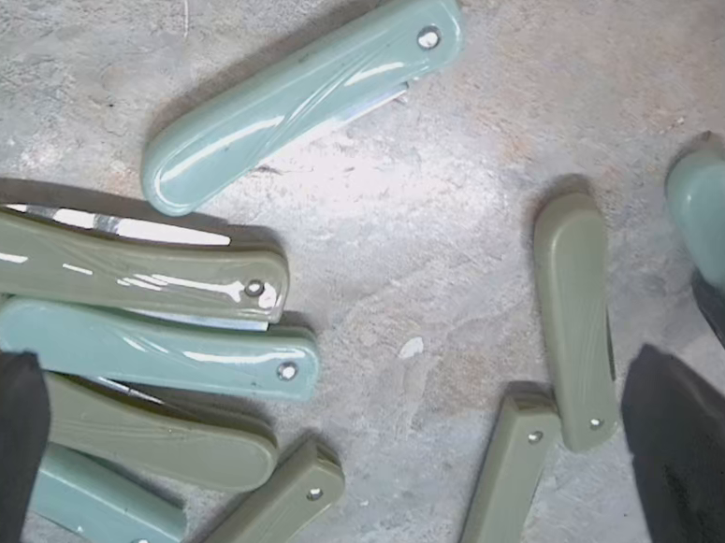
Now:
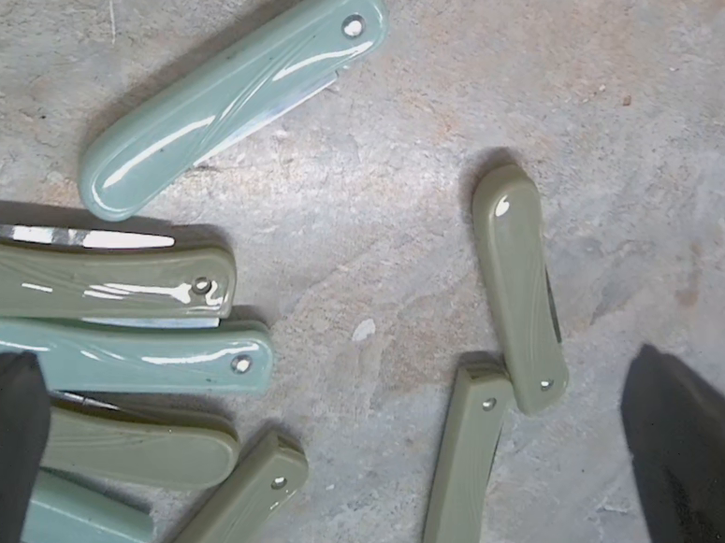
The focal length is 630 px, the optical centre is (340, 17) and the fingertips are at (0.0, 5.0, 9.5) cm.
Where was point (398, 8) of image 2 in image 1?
[475, 22]
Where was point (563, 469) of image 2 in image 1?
[604, 511]
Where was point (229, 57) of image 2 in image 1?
[300, 59]
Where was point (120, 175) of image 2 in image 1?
[182, 169]
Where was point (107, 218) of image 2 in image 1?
[166, 211]
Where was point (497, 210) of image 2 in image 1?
[560, 239]
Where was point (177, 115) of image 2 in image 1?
[244, 114]
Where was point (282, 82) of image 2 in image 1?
[352, 89]
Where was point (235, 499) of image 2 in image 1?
[269, 505]
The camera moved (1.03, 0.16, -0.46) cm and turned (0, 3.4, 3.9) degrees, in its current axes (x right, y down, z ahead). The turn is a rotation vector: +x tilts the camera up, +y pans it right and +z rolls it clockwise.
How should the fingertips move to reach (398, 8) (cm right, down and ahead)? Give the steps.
Match in image 1: (475, 22)
Lens distortion: small
Corrected for the turn = (475, 22) rotated by (0, -3.4, -3.9) degrees = (436, 14)
Shift in x = 436 − 398 = 38 px
Pixels from centre = 436 − 340 = 96 px
Depth = (focal length × move right − pixels from centre × move ahead) ÷ shift = (630 × 1.03 − 96 × (-0.46)) ÷ 38 = (648.9 − (-44.16)) ÷ 38 = 693.06 ÷ 38 = 18.2 cm
Right of the camera = (x − centre x) × depth ÷ focal length = (398 − 340) × 18.2 ÷ 630 = 1.7 cm
Down from the camera = (y − centre y) × depth ÷ focal length = (8 − 17) × 18.2 ÷ 630 = -0.3 cm
From the fingertips = (right, down, depth) − fingertips = (1.7, -0.3, 18.2) − (0.0, 5.0, 9.5) = (1.7, -5.3, 8.7) cm
Between the fingers? no
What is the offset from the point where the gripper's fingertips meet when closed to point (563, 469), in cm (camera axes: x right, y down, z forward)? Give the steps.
Match in image 1: (604, 511)
Lens distortion: small
Corrected for the turn = (604, 511) rotated by (0, -3.4, -3.9) degrees = (593, 482)
Shift in x = 593 − 563 = 30 px
Pixels from centre = 593 − 340 = 253 px
Depth = (focal length × move right − pixels from centre × move ahead) ÷ shift = (630 × 1.03 − 253 × (-0.46)) ÷ 30 = (648.9 − (-116.38)) ÷ 30 = 765.28 ÷ 30 = 25.5 cm
Right of the camera ≈ 9.1 cm
Down from the camera ≈ 17.2 cm
From the fingertips = (right, down, depth) − fingertips = (9.1, 17.2, 25.5) − (0.0, 5.0, 9.5) = (9.1, 12.2, 16.0) cm
Between the fingers? no
